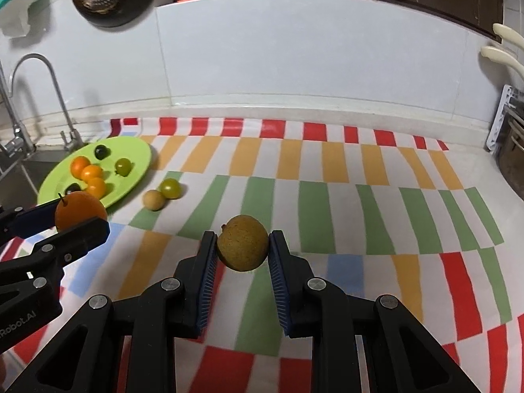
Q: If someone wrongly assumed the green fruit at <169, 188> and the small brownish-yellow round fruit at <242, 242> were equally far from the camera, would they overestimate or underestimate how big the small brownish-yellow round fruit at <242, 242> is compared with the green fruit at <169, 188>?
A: overestimate
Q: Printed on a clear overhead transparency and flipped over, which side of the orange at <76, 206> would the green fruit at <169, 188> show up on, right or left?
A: left
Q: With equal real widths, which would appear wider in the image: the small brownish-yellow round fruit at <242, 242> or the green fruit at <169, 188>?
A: the small brownish-yellow round fruit
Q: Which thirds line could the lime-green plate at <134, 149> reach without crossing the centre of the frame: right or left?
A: left
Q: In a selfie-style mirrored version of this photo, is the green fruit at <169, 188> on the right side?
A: yes
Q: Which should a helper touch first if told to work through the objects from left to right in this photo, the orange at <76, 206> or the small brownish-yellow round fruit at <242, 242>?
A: the orange
